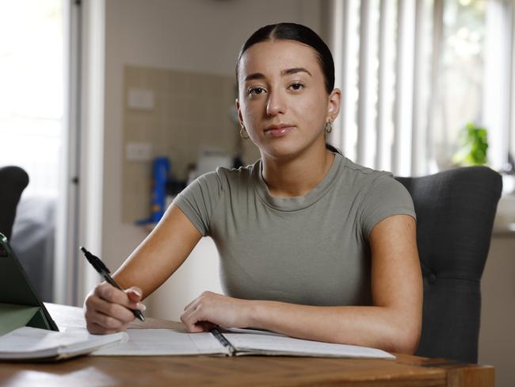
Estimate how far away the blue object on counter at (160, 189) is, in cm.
412.1
